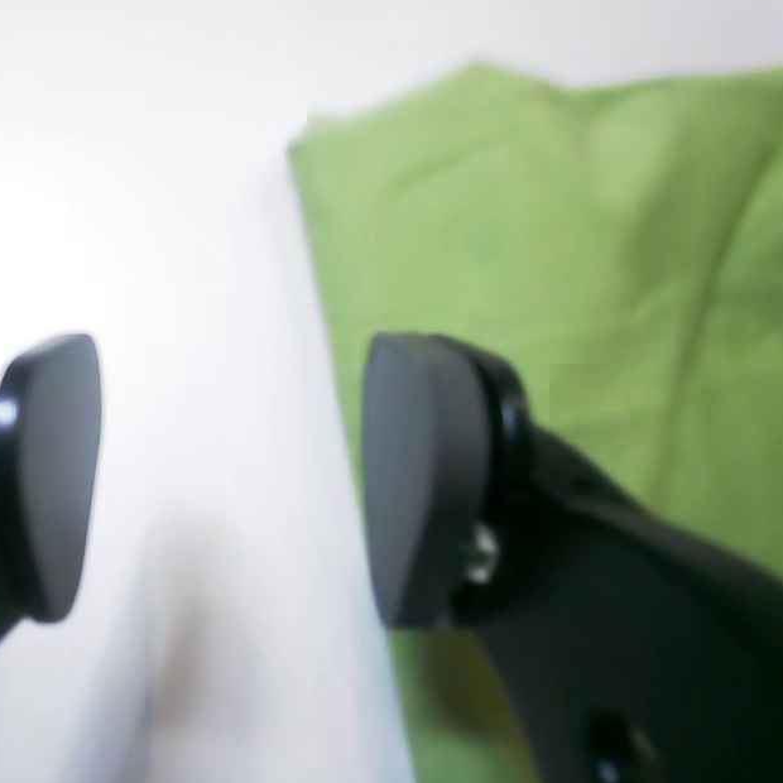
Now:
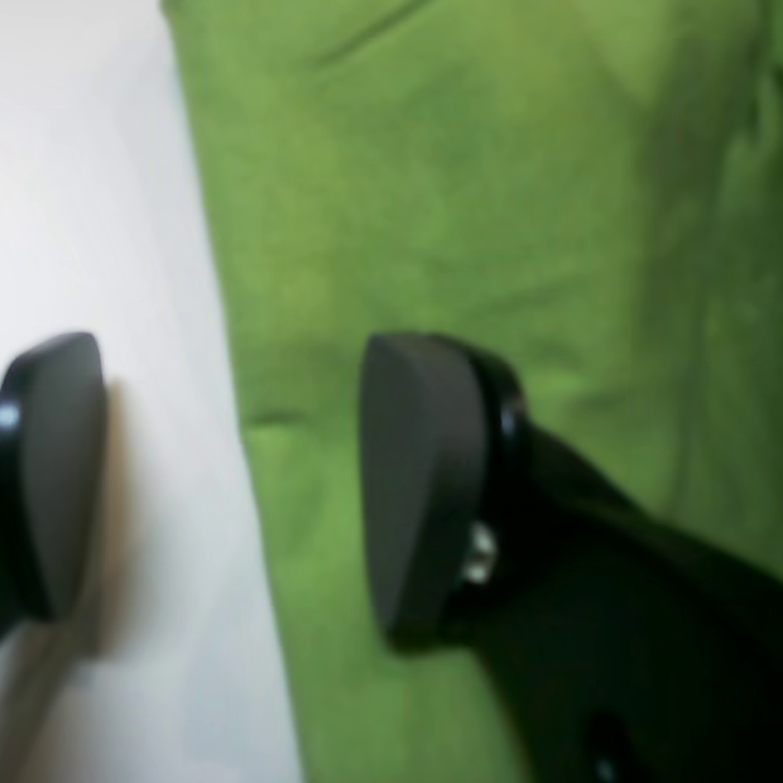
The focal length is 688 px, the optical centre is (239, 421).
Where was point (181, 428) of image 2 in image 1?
[289, 494]
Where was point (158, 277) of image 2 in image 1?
[268, 389]
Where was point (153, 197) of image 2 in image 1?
[262, 334]
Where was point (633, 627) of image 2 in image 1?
on the gripper
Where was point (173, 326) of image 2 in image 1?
[280, 423]
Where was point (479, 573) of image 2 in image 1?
on the gripper
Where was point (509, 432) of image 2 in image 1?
on the gripper
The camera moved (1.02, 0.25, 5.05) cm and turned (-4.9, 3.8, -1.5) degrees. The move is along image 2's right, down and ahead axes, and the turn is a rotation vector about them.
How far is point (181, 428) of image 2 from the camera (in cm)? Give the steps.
In image 1: (289, 494)
Lens distortion: small
Without the rotation = (289, 494) rotated by (4.9, -3.8, 1.5) degrees = (242, 435)
Shift in x = 242 - 181 = 61 px
Pixels from centre = 242 - 239 = 3 px
Depth = (focal length * move right - pixels from centre * move ahead) / shift = (688 * 1.02 - 3 * 5.05) / 61 = (701.76 - 15.15) / 61 = 686.61 / 61 = 11.3 cm
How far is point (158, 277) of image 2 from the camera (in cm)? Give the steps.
In image 1: (268, 389)
Lens distortion: small
Without the rotation = (268, 389) rotated by (4.9, -3.8, 1.5) degrees = (224, 330)
Shift in x = 224 - 158 = 66 px
Pixels from centre = 224 - 239 = -15 px
Depth = (focal length * move right - pixels from centre * move ahead) / shift = (688 * 1.02 - (-15) * 5.05) / 66 = (701.76 - (-75.75)) / 66 = 777.51 / 66 = 11.8 cm
